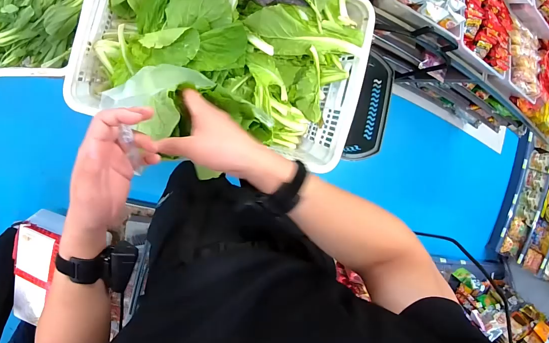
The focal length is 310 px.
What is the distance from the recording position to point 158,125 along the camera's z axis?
1.480ft

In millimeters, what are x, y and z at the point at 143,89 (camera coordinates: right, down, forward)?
(-213, -137, 466)

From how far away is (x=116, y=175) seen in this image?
0.331 m

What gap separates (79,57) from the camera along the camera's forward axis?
0.493 metres

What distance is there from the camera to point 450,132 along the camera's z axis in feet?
6.815

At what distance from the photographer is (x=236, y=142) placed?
1.265ft

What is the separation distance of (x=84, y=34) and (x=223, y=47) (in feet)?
0.971

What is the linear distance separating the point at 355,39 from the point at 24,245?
1.416 m

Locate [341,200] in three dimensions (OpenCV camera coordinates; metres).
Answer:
(0.081, 0.034, 0.367)

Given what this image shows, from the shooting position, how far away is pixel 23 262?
38.11 inches

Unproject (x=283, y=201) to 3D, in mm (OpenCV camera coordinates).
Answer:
(11, 38, 396)

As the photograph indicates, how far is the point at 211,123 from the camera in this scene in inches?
15.24

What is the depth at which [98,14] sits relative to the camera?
51.5 centimetres

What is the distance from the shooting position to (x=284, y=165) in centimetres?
38.4
